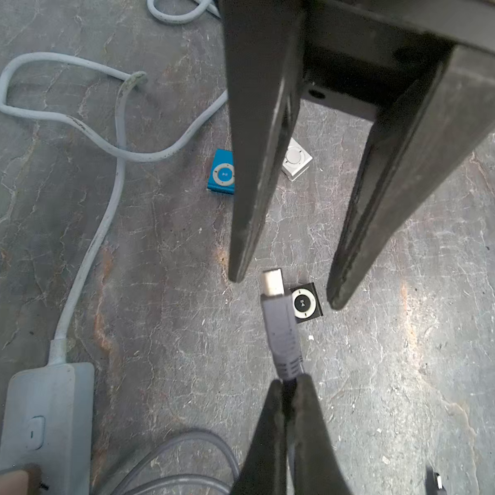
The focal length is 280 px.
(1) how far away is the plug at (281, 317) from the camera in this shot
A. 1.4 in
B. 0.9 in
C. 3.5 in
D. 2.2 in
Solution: C
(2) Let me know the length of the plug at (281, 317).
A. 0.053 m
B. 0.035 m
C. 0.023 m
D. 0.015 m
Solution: B
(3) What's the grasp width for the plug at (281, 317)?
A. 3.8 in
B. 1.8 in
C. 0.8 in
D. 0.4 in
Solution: D
